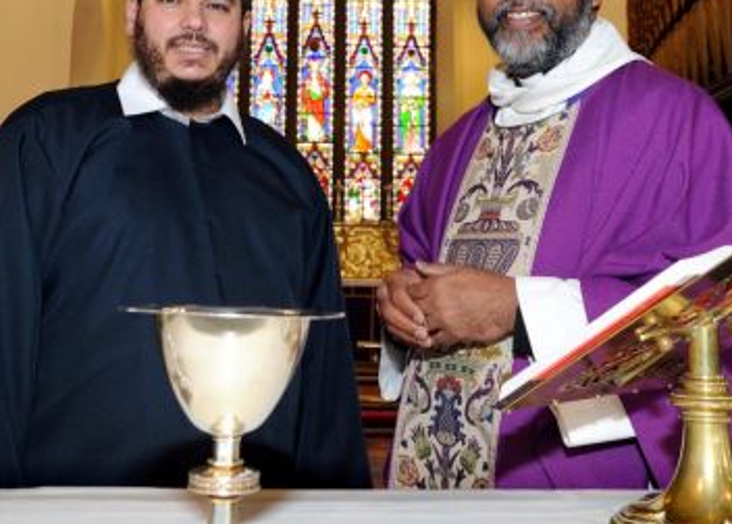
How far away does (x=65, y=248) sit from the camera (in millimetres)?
2009

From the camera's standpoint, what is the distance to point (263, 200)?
2196 mm

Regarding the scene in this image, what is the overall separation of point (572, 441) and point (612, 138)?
2.32ft

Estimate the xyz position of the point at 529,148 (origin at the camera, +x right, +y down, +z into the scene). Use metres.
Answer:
(0.40, -0.28, 2.21)

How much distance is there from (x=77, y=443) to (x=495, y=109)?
1325 millimetres

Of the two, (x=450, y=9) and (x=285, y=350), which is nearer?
(x=285, y=350)

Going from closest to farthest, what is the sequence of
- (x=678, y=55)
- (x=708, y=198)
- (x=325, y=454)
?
(x=708, y=198) < (x=325, y=454) < (x=678, y=55)

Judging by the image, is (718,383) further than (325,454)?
No

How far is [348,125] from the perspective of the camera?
444 inches

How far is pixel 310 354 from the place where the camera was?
7.13 ft

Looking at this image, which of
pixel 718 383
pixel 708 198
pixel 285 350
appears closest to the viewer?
pixel 285 350

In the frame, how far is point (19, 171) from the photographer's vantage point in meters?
1.99

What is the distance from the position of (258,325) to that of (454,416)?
134 centimetres

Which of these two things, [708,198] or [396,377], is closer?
[708,198]

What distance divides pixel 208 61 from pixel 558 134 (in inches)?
33.2

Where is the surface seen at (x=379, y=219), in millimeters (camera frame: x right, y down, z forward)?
(165, -526, 11097)

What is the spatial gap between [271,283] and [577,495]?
3.10ft

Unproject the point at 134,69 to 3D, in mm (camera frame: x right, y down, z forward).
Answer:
(-573, -476, 2233)

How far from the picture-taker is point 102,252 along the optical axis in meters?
1.99

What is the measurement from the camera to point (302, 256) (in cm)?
224

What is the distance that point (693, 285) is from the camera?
98 centimetres

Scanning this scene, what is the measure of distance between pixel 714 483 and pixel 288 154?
58.3 inches

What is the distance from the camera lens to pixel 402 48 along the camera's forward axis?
11.5 meters
